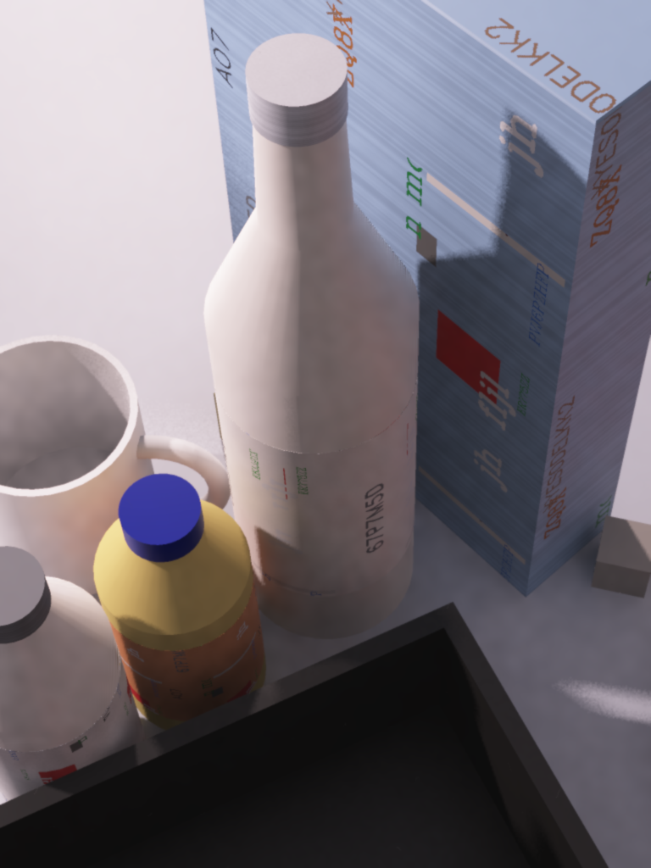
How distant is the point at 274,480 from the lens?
2.020ft

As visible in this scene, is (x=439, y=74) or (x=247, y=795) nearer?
(x=439, y=74)

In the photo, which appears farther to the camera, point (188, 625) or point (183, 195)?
point (183, 195)

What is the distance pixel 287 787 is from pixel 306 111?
0.31 m

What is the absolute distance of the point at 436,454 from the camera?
0.71 m

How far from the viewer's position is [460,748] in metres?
0.69

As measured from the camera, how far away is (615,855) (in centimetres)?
66.3

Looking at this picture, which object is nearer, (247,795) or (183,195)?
(247,795)

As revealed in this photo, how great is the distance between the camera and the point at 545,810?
0.60 meters

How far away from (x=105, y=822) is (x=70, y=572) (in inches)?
4.77

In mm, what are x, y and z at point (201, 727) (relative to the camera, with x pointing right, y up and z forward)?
(-46, -109, 618)

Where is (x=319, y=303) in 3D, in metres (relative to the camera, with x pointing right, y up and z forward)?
(-0.002, 0.043, 0.544)

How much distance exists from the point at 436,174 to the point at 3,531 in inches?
9.86

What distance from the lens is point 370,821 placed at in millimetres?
671

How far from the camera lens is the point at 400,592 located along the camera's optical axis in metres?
0.72

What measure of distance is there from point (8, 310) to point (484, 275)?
12.65 inches

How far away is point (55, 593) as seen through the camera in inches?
22.61
